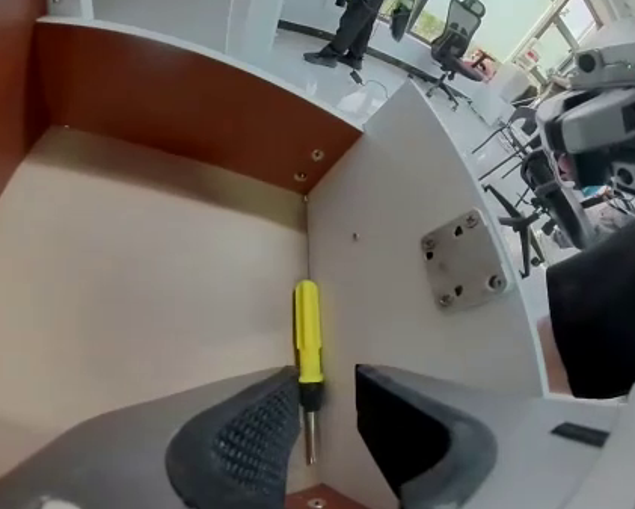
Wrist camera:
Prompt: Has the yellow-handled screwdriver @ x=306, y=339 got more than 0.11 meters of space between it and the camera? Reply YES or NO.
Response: YES

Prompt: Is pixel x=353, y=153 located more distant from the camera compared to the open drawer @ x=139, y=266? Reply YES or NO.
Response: YES

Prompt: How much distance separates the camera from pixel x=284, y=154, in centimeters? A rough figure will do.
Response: Around 20 centimeters.

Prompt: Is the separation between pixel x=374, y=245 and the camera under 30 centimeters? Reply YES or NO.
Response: YES

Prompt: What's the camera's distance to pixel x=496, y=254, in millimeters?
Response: Approximately 79 millimeters.

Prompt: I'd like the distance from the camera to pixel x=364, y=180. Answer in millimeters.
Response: Around 166 millimeters.

